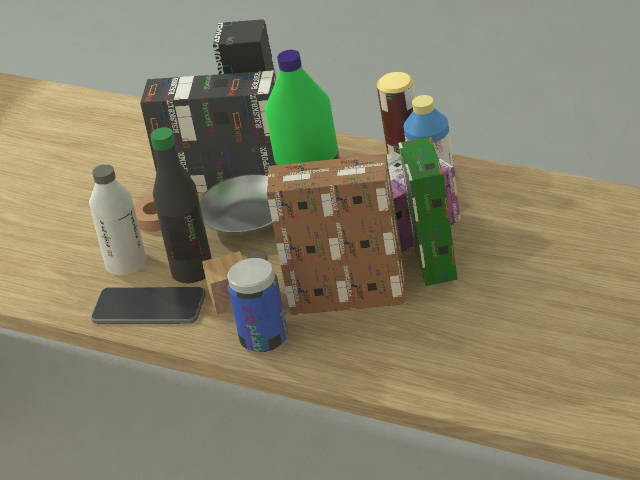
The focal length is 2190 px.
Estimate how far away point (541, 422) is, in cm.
270.2
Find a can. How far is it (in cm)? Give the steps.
Position in the image: (395, 106)
Endpoints: (381, 115), (412, 110)
Size in the image = √((412 - 381)² + (115 - 110)²) = 31 px
Actual size ≈ 4.7 cm
Distance = focal length × actual size / size in the image = 2190 × 4.7 / 31 = 332.0 cm
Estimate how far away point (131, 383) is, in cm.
384.7
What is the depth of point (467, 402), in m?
2.751
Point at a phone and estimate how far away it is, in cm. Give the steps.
Position in the image: (148, 305)
Endpoints: (95, 305), (201, 305)
Size in the image = 201 - 95 = 106 px
Actual size ≈ 15.1 cm
Distance = focal length × actual size / size in the image = 2190 × 15.1 / 106 = 312.0 cm
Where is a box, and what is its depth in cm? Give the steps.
Position in the image: (213, 123)
Endpoints: (206, 75), (214, 184)
Size in the image = √((214 - 206)² + (184 - 75)²) = 109 px
Actual size ≈ 16.4 cm
Distance = focal length × actual size / size in the image = 2190 × 16.4 / 109 = 329.5 cm
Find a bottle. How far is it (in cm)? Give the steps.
Position in the image: (178, 212)
Endpoints: (156, 210), (198, 200)
Size in the image = √((198 - 156)² + (210 - 200)²) = 43 px
Actual size ≈ 5.8 cm
Distance = focal length × actual size / size in the image = 2190 × 5.8 / 43 = 295.4 cm
